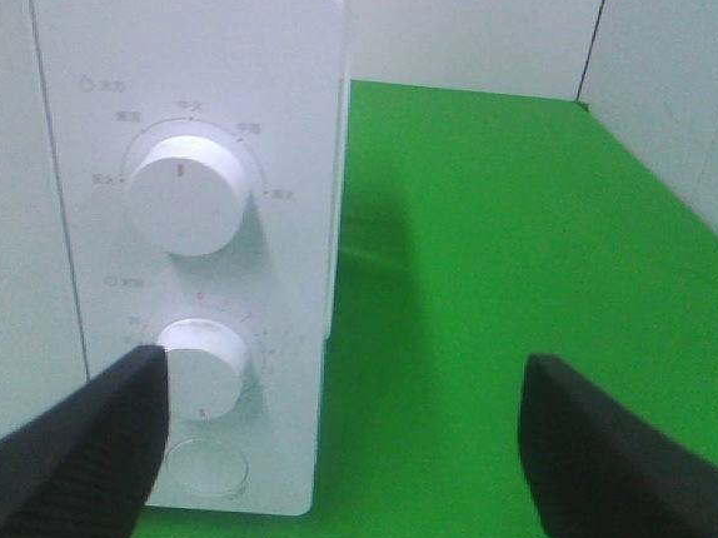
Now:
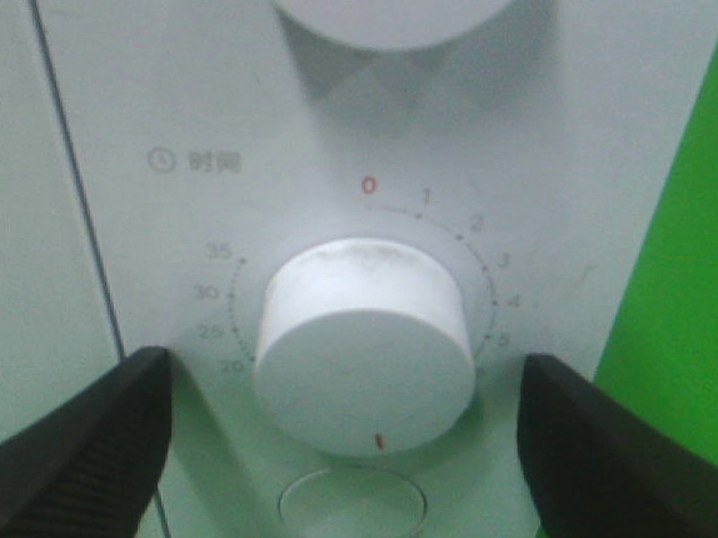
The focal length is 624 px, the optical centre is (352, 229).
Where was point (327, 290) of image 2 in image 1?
[177, 340]
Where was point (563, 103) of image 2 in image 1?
[277, 268]
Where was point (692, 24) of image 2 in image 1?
[321, 243]
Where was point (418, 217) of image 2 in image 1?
[223, 310]
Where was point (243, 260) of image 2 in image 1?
[146, 326]
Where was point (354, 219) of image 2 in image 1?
[195, 310]
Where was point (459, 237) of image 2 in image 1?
[242, 320]
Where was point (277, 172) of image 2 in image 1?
[161, 289]
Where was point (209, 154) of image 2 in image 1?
[133, 280]
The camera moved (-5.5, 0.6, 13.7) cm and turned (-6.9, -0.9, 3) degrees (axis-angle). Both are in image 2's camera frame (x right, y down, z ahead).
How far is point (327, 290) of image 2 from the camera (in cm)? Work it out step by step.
Match in image 1: (177, 340)
Lens distortion: small
With the camera's turn undone = (177, 340) rotated by (6.9, 0.9, -3) degrees = (194, 272)
Shift in x = 194 − 327 = -133 px
Pixels from centre = 194 − 352 = -158 px
Depth = (focal length × move right − pixels from centre × move ahead) / shift = (624 × (-5.5) − (-158) × 13.7) / (-133) = (-3432 − (-2164.6)) / (-133) = -1267.4 / (-133) = 9.5 cm
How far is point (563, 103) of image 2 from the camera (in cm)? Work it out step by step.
Match in image 1: (277, 268)
Lens distortion: small
With the camera's turn undone = (277, 268) rotated by (6.9, 0.9, -3) degrees = (287, 196)
Shift in x = 287 − 563 = -276 px
Pixels from centre = 287 − 352 = -65 px
Depth = (focal length × move right − pixels from centre × move ahead) / shift = (624 × (-5.5) − (-65) × 13.7) / (-276) = (-3432 − (-890.5)) / (-276) = -2541.5 / (-276) = 9.2 cm
